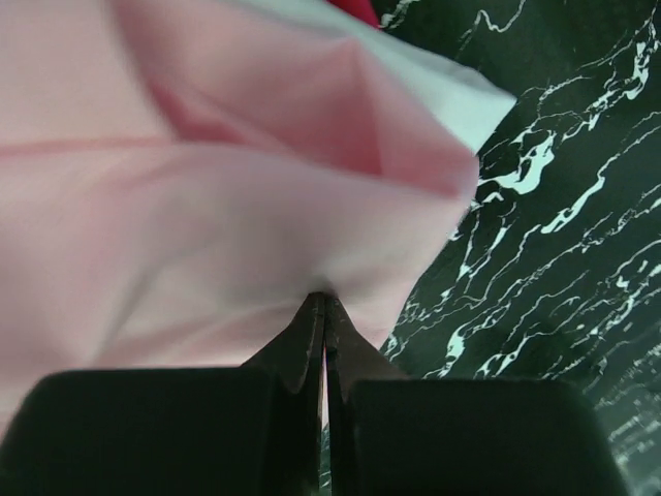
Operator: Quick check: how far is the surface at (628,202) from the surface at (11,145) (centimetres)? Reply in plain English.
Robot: A straight line from the surface at (628,202) to the surface at (11,145) would be 35.2 centimetres long.
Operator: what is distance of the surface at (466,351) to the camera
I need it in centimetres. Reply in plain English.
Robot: From where the picture was taken, the surface at (466,351) is about 31.4 centimetres away.
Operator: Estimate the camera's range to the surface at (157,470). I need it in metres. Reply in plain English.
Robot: The surface at (157,470) sits 0.030 metres from the camera.
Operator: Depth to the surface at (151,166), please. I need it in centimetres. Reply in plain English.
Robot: The range from the camera to the surface at (151,166) is 14.3 centimetres.
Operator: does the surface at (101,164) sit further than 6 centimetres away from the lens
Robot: yes
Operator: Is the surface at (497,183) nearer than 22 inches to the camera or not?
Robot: yes
